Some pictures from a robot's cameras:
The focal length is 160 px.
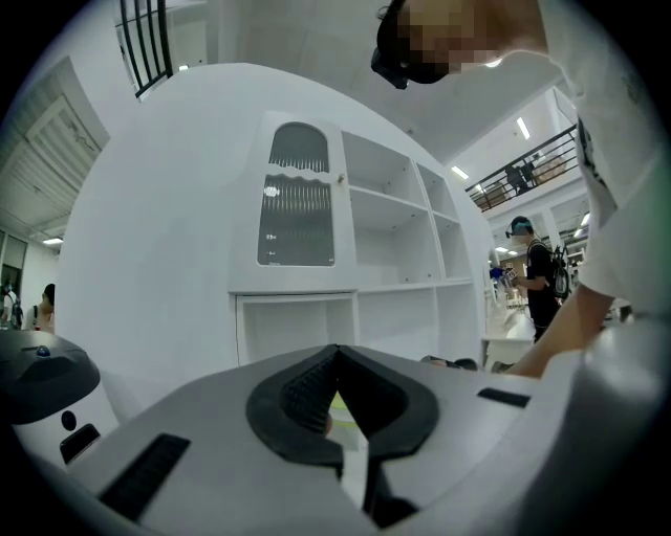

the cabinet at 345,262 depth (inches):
15.6
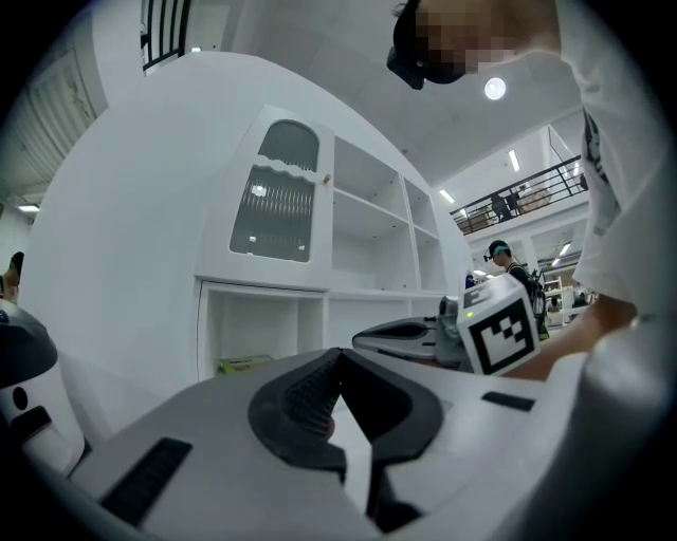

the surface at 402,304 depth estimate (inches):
36.2
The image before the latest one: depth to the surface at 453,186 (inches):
57.2
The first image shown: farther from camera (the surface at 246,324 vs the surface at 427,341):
surface at 427,341
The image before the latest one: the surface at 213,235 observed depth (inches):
20.3
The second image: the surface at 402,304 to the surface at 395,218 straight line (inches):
21.1
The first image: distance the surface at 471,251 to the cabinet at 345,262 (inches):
60.9
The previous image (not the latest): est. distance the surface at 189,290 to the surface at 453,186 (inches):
92.6
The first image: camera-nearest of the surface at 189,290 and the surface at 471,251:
surface at 189,290
